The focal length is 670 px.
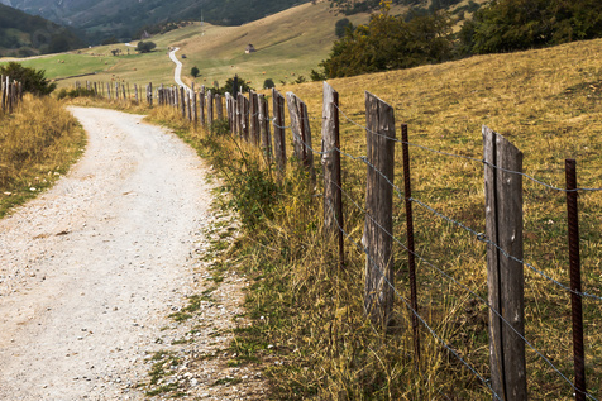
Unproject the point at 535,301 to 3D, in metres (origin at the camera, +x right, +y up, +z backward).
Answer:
(2.18, -0.92, -6.42)

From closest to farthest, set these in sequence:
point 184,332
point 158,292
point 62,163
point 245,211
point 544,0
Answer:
point 184,332 → point 158,292 → point 245,211 → point 62,163 → point 544,0

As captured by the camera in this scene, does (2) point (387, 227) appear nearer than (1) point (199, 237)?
Yes

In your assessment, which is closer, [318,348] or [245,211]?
[318,348]

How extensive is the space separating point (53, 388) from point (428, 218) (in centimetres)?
578

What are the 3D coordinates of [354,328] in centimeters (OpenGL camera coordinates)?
(43, -101, -551)

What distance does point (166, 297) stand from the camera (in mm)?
7508

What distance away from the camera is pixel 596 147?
13350mm

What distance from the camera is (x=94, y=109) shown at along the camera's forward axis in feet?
157

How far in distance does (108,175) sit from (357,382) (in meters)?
12.7

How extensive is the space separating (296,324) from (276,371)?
2.66ft

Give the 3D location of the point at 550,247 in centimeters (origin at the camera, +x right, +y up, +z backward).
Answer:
(291, -52, -798)

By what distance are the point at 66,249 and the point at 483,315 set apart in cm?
629

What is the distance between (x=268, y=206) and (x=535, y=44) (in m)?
33.6

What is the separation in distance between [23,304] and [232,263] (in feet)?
8.01

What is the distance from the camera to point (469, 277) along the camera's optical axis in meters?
6.85

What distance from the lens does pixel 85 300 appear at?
7.56 meters

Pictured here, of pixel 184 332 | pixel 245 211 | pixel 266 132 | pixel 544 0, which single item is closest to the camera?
pixel 184 332

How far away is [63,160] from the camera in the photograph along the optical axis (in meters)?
18.4

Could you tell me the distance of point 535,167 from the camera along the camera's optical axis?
12.2m

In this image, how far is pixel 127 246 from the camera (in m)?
9.82

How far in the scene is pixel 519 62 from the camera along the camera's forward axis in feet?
86.5

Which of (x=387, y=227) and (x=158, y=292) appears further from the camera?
(x=158, y=292)
